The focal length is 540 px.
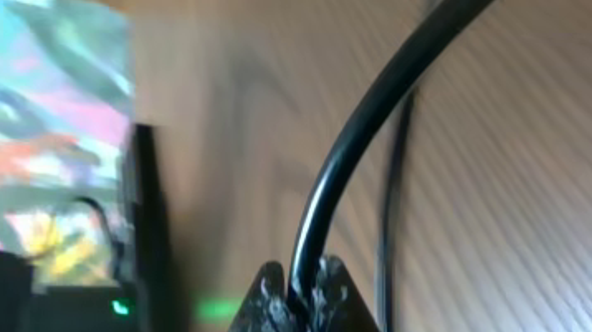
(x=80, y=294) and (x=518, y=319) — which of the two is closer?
(x=518, y=319)

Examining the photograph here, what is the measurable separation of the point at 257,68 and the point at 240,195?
75 millimetres

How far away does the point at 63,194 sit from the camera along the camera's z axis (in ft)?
3.502

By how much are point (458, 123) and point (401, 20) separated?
52mm

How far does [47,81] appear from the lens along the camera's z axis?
2.882 ft

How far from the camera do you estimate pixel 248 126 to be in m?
0.315

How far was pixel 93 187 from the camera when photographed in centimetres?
107.5

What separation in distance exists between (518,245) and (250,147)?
188mm

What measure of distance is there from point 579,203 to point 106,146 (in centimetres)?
98.0

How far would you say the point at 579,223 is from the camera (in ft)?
0.426

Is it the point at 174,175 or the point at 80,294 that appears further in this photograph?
the point at 174,175

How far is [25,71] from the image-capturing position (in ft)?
2.805

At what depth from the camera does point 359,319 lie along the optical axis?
7.2 cm

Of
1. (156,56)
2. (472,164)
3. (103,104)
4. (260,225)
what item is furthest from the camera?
(103,104)

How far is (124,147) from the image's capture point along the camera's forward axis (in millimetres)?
530

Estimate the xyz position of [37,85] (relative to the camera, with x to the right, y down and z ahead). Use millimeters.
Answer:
(-432, -135, 879)

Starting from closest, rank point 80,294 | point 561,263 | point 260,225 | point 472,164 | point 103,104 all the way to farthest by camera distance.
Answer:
1. point 561,263
2. point 472,164
3. point 260,225
4. point 80,294
5. point 103,104

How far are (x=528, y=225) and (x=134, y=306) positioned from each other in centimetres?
30.7

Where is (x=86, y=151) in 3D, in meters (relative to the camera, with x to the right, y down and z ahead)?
(-0.395, -0.029, 1.009)

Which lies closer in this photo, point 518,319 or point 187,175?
point 518,319

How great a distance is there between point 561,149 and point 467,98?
37 millimetres

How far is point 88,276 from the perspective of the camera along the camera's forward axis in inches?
16.61

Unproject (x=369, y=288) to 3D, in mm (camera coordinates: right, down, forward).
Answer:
(26, 44, 199)
